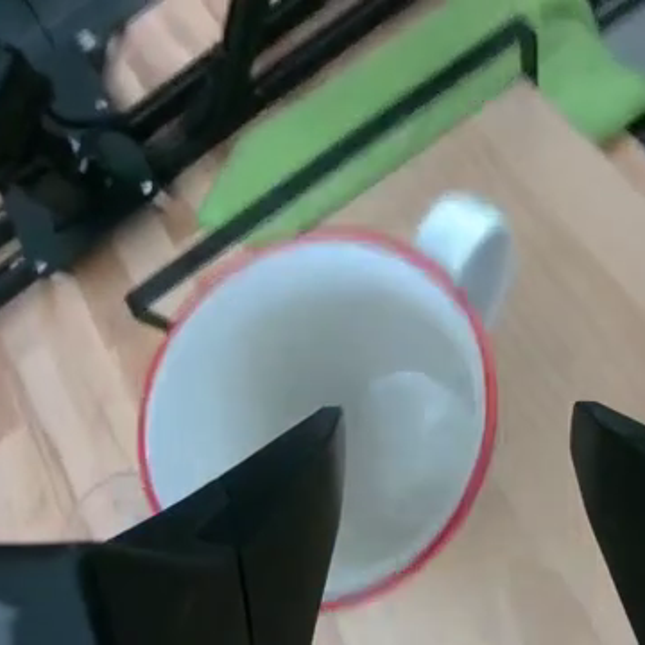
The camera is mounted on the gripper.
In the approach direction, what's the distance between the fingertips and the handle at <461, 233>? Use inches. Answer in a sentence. Projected onto the approach axis, the distance from the fingertips to the handle at <461, 233> comes to 1.8 in.
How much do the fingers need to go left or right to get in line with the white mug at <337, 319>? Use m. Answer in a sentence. The lateral offset of the white mug at <337, 319> from the gripper fingertips is 0.027 m to the left.
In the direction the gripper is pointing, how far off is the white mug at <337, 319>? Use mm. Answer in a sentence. Measured along the approach axis, the fingertips are short of the white mug at <337, 319> by 48 mm.
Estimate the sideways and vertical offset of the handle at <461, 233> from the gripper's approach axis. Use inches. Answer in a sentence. To line the gripper up with the handle at <461, 233> in its own frame, it should move 0.2 in to the right and 1.1 in up.
